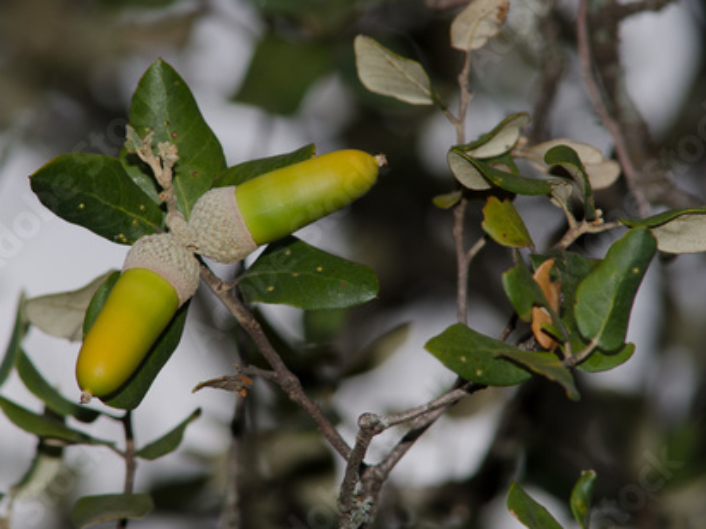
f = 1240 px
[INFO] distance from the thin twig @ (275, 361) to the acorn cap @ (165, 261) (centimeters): 2.7
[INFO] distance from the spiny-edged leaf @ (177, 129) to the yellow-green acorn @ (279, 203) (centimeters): 3.0
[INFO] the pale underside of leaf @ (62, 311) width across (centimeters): 1.1
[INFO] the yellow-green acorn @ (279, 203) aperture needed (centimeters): 1.1
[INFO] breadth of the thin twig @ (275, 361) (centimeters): 0.2
